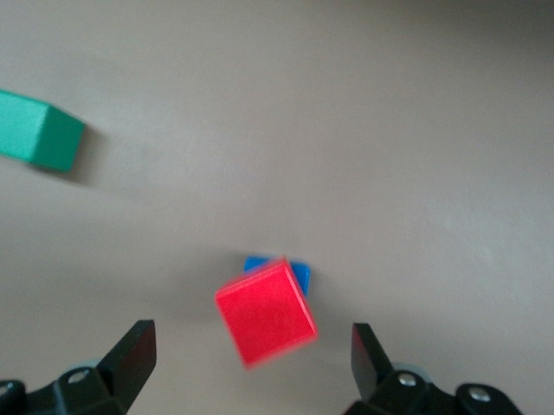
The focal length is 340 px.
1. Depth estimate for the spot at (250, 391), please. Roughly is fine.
~29 centimeters
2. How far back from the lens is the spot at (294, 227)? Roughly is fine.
~30 centimeters
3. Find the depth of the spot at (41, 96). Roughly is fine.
~31 centimeters
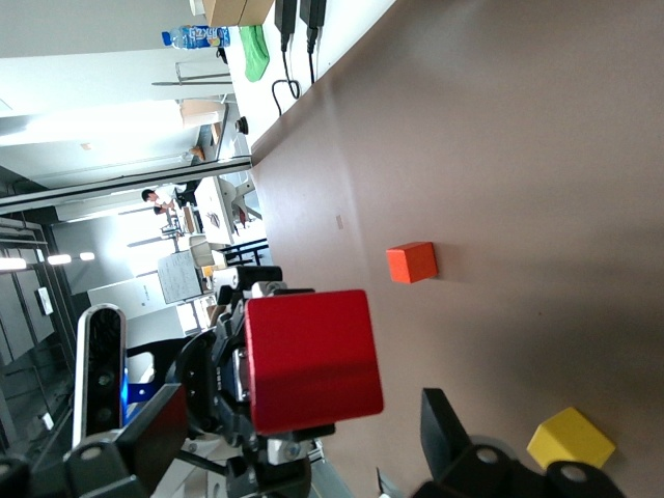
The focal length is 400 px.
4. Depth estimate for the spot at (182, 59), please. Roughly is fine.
~242 centimeters
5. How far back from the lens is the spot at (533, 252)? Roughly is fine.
~41 centimeters
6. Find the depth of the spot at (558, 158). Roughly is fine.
~36 centimeters
